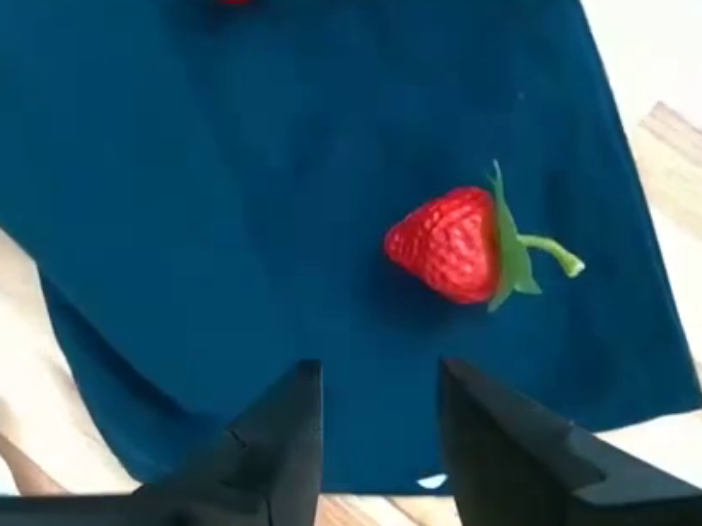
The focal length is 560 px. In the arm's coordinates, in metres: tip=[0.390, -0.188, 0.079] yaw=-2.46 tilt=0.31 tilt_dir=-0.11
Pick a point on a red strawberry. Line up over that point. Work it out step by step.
Red strawberry: at (462, 246)
Where the gripper would land: (416, 311)
Offset right in the image ≈ 0.013 m
Offset up in the image ≈ 0.023 m
Image right, in the arm's axes = (cos(yaw), sin(yaw)) = (cos(-2.46), sin(-2.46)) = (-0.777, -0.630)
Image up, in the arm's axes = (-sin(yaw), cos(yaw)) = (0.630, -0.777)
Move = offset right * image right + offset up * image up = 0.013 * (-0.777, -0.630) + 0.023 * (0.630, -0.777) = (0.004, -0.026) m
Target = tip + move = (0.390, -0.188) + (0.004, -0.026) = (0.394, -0.214) m
Distance to move = sqrt(0.004^2 + (-0.026)^2) = 0.026 m
Lined up before moving (within 0.02 m)? 0.026 >= 0.02, so no
